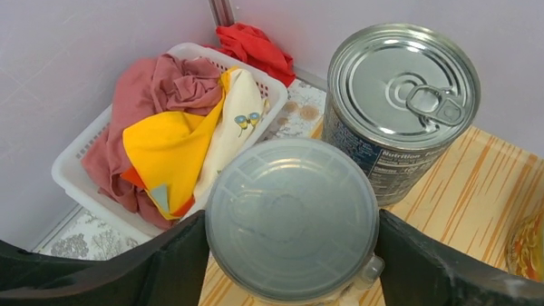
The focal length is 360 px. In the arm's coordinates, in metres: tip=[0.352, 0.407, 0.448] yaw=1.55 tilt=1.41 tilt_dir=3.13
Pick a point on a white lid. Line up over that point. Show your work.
White lid: at (293, 212)
Going straight down, the gripper lands at: (291, 214)
Gap right in the image ≈ 0.002 m
Gap up in the image ≈ -0.006 m
Image right, in the arm's axes = (cos(yaw), sin(yaw)) = (cos(1.55), sin(1.55)) = (0.021, 1.000)
Image up, in the arm's axes = (-sin(yaw), cos(yaw)) = (-1.000, 0.021)
Move = gap right * image right + gap up * image up = 0.002 * (0.021, 1.000) + (-0.006) * (-1.000, 0.021) = (0.006, 0.002) m
Goal = tip + move = (0.352, 0.407) + (0.006, 0.002) = (0.358, 0.409) m
Distance to move = sqrt(0.006^2 + 0.002^2) = 0.006 m
Lined up before moving (within 0.02 m)? 0.006 < 0.02, so yes
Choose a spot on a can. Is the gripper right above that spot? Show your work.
Can: at (405, 91)
Going straight down, the gripper lands at: (291, 214)
Gap right in the image ≈ 0.062 m
Gap up in the image ≈ 0.079 m
Image right, in the arm's axes = (cos(yaw), sin(yaw)) = (cos(1.55), sin(1.55)) = (0.021, 1.000)
Image up, in the arm's axes = (-sin(yaw), cos(yaw)) = (-1.000, 0.021)
Move = gap right * image right + gap up * image up = 0.062 * (0.021, 1.000) + 0.079 * (-1.000, 0.021) = (-0.078, 0.064) m
Goal = tip + move = (0.352, 0.407) + (-0.078, 0.064) = (0.274, 0.471) m
Distance to move = sqrt((-0.078)^2 + 0.064^2) = 0.101 m
Lined up (within 0.02 m)? 0.101 >= 0.02, so no
